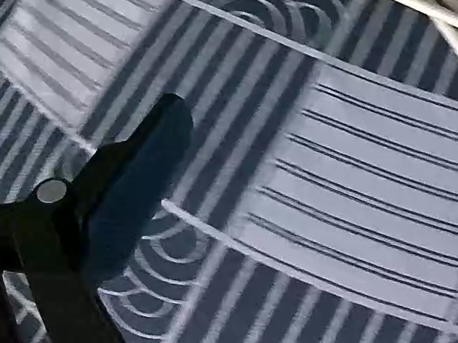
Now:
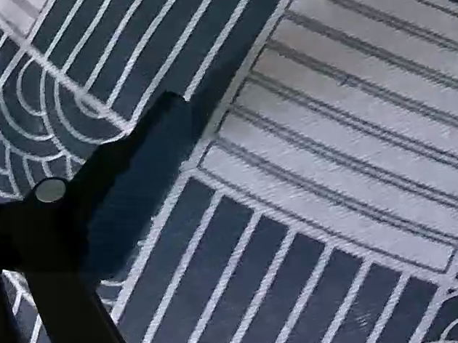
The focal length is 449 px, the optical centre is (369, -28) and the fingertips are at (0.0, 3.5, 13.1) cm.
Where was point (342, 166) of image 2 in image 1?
[355, 235]
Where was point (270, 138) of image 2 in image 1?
[295, 214]
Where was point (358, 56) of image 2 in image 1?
[367, 145]
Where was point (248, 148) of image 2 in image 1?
[276, 222]
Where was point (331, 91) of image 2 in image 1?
[345, 174]
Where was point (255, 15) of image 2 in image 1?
[278, 113]
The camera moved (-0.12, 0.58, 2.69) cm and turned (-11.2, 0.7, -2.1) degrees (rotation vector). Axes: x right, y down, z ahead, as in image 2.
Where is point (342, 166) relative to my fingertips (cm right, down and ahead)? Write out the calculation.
Match in image 1: (355, 235)
Lens distortion: too large to triangulate
Depth by eye ≈ 11.1 cm
Right of the camera ≈ -0.7 cm
Down from the camera ≈ 5.1 cm
Offset = (right, down, depth) - fingertips = (-0.7, 5.1, 11.1) - (0.0, 3.5, 13.1) = (-0.7, 1.6, -2.0) cm
Is that point where the fingertips would close? maybe
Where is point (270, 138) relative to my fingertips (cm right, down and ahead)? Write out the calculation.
Match in image 1: (295, 214)
Lens distortion: too large to triangulate
Depth by eye ≈ 11.3 cm
Right of the camera ≈ -2.7 cm
Down from the camera ≈ 4.5 cm
Offset = (right, down, depth) - fingertips = (-2.7, 4.5, 11.3) - (0.0, 3.5, 13.1) = (-2.7, 1.0, -1.8) cm
Is that point where the fingertips would close? maybe
